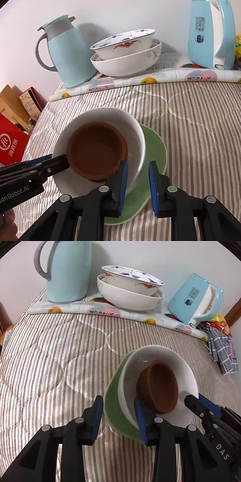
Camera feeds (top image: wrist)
Compute the norm of the vector from the painted bowl at (123,44) to the striped cover at (208,140). Answer in mm.
=> 247 millimetres
Compute the norm of the vector from the green plate at (156,148) to the fruit mat at (156,79). Answer in mm.
=> 180 millimetres
Compute the norm of the vector from the small brown bowl at (96,148) to the blue jug at (69,53). Answer in mm.
=> 307 millimetres
Compute the norm of the vector from the point at (143,90) to the big white bowl at (127,63). Answer in mm.
=> 71 millimetres
Compute the norm of the vector from the point at (230,49) to the point at (225,66). Answer in mm.
=> 70 millimetres
Compute the norm of the vector from the point at (222,182) to the point at (73,193). Answer in mm.
=> 197 millimetres
